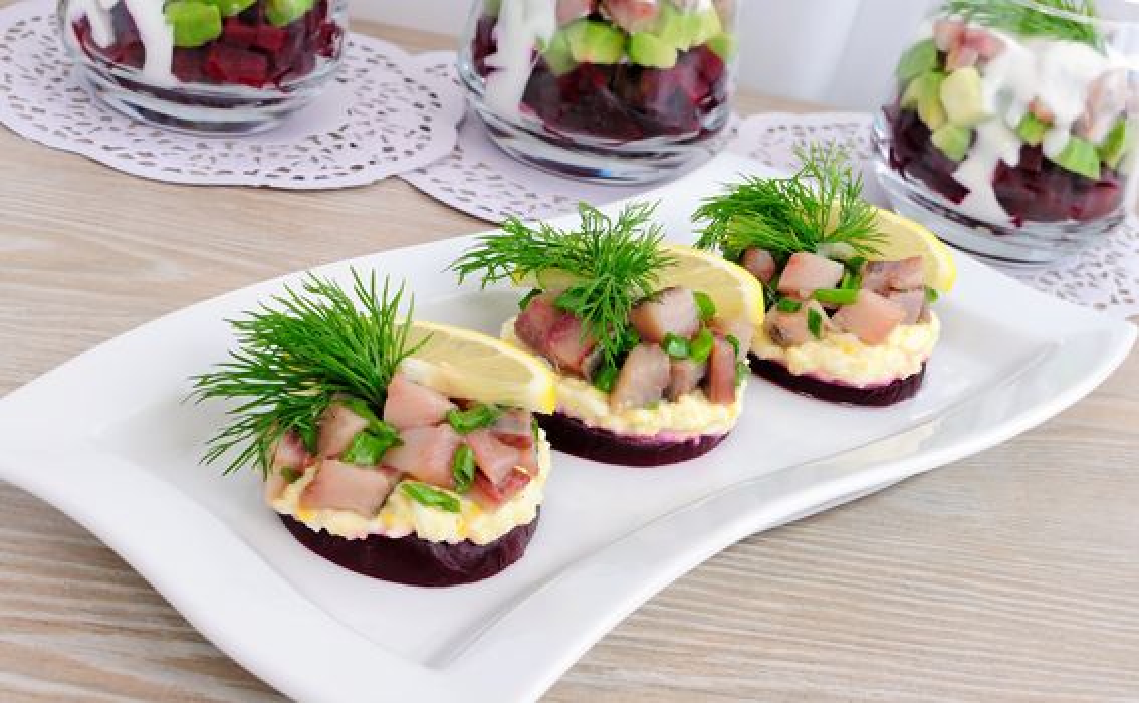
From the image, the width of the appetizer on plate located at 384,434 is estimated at 6 cm.
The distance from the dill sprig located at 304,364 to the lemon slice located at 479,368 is 4 cm.
